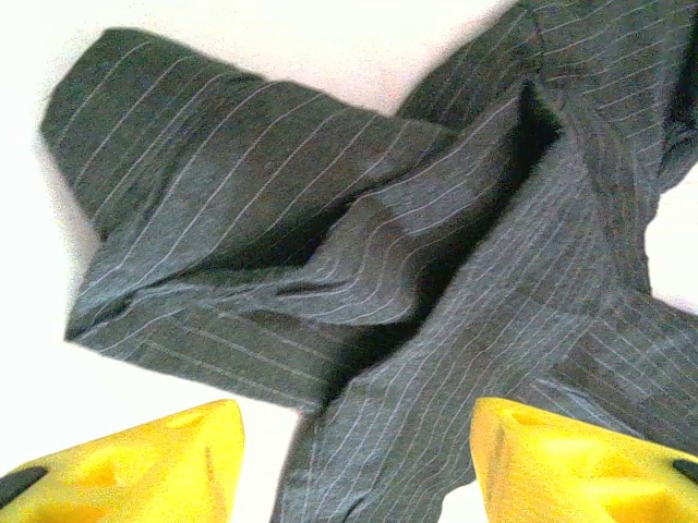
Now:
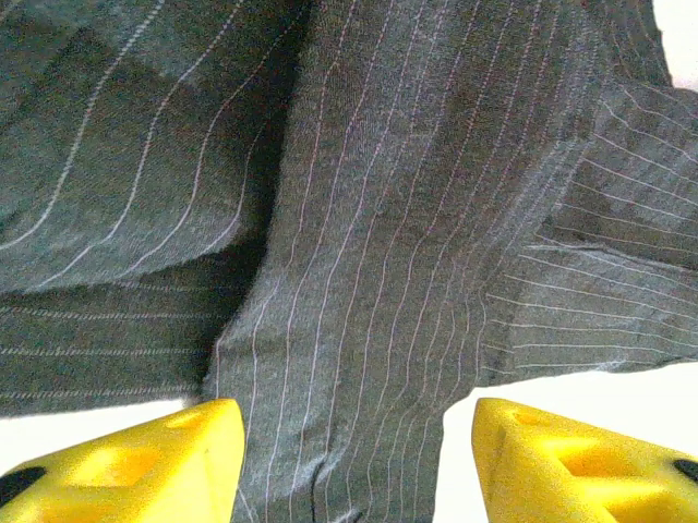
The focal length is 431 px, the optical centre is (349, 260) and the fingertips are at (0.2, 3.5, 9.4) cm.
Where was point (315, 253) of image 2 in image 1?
[430, 341]
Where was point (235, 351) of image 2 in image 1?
[359, 389]
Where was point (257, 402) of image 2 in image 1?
[354, 430]
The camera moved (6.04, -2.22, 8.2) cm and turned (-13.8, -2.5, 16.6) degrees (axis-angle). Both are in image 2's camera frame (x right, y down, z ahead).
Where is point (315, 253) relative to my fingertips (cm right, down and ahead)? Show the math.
Match in image 1: (430, 341)
Lens distortion: small
Without the rotation = (430, 341) rotated by (13.8, 2.5, -16.6) degrees = (454, 209)
Disparity in x = 454 - 315 = 139 px
Pixels from centre = 454 - 349 = 105 px
Depth = (focal length * move right - pixels from centre * move ahead) / disparity = (431 * 6.04 - 105 * 8.2) / 139 = (2603.24 - 861) / 139 = 1742.24 / 139 = 12.5 cm
Right of the camera = (x - centre x) * depth / focal length = (315 - 349) * 12.5 / 431 = -1.0 cm
Down from the camera = (y - centre y) * depth / focal length = (253 - 260) * 12.5 / 431 = -0.2 cm
Offset = (right, down, depth) - fingertips = (-1.0, -0.2, 12.5) - (0.2, 3.5, 9.4) = (-1.2, -3.7, 3.1) cm
Would the fingertips close on that exact spot? no
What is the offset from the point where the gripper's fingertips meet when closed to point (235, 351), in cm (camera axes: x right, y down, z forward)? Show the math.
Match in image 1: (359, 389)
Lens distortion: small
Without the rotation = (359, 389) rotated by (13.8, 2.5, -16.6) degrees = (397, 273)
Disparity in x = 397 - 235 = 162 px
Pixels from centre = 397 - 349 = 48 px
Depth = (focal length * move right - pixels from centre * move ahead) / disparity = (431 * 6.04 - 48 * 8.2) / 162 = (2603.24 - 393.6) / 162 = 2209.64 / 162 = 13.6 cm
Right of the camera = (x - centre x) * depth / focal length = (235 - 349) * 13.6 / 431 = -3.6 cm
Down from the camera = (y - centre y) * depth / focal length = (351 - 260) * 13.6 / 431 = 2.9 cm
Offset = (right, down, depth) - fingertips = (-3.6, 2.9, 13.6) - (0.2, 3.5, 9.4) = (-3.8, -0.6, 4.2) cm
Would the fingertips close on that exact spot? no
